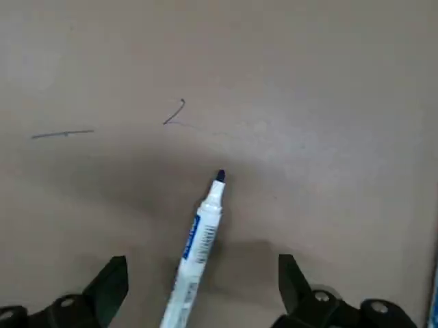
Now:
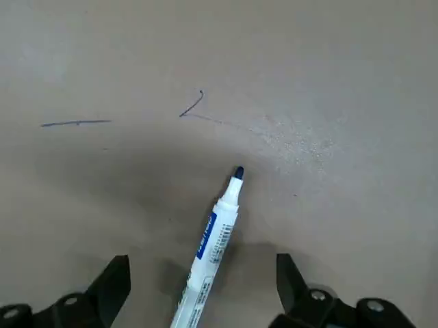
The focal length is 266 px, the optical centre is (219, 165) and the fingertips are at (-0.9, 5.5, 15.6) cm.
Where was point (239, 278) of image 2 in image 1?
[225, 276]
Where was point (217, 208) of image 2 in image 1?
[200, 211]
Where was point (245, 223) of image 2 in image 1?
[229, 223]
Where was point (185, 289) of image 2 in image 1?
[174, 288]
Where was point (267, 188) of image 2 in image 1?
[249, 189]
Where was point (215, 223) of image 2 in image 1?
[199, 225]
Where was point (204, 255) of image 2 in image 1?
[190, 256]
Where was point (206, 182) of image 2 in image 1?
[189, 185]
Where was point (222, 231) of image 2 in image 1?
[206, 233]
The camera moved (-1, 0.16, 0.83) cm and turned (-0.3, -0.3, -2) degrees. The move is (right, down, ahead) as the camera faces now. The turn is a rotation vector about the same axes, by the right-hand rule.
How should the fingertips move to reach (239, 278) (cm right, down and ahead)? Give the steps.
Match in image 1: (225, 276)
Lens distortion: small
With the camera's turn undone = (225, 276) rotated by (0.3, 0.3, 2) degrees = (223, 275)
Shift in x = 223 - 239 = -16 px
Pixels from centre = 223 - 219 = 4 px
Depth = (focal length · move right - pixels from centre · move ahead) / shift = (266 · (-1) - 4 · 0.83) / (-16) = (-266 - 3.32) / (-16) = -269.32 / (-16) = 16.8 cm
Right of the camera = (x - centre x) · depth / focal length = (239 - 219) · 16.8 / 266 = 1.3 cm
Down from the camera = (y - centre y) · depth / focal length = (278 - 165) · 16.8 / 266 = 7.1 cm
From the fingertips = (right, down, depth) - fingertips = (1.3, 7.1, 16.8) - (-0.9, 5.5, 15.6) = (2.2, 1.6, 1.2) cm
Between the fingers? no
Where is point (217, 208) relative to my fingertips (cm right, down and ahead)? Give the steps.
Match in image 1: (200, 211)
Lens distortion: small
With the camera's turn undone = (200, 211) rotated by (0.3, 0.3, 2) degrees = (200, 209)
Shift in x = 200 - 217 = -17 px
Pixels from centre = 200 - 219 = -19 px
Depth = (focal length · move right - pixels from centre · move ahead) / shift = (266 · (-1) - (-19) · 0.83) / (-17) = (-266 - (-15.77)) / (-17) = -250.23 / (-17) = 14.7 cm
Right of the camera = (x - centre x) · depth / focal length = (217 - 219) · 14.7 / 266 = -0.1 cm
Down from the camera = (y - centre y) · depth / focal length = (208 - 165) · 14.7 / 266 = 2.4 cm
From the fingertips = (right, down, depth) - fingertips = (-0.1, 2.4, 14.7) - (-0.9, 5.5, 15.6) = (0.8, -3.1, -0.9) cm
Between the fingers? no
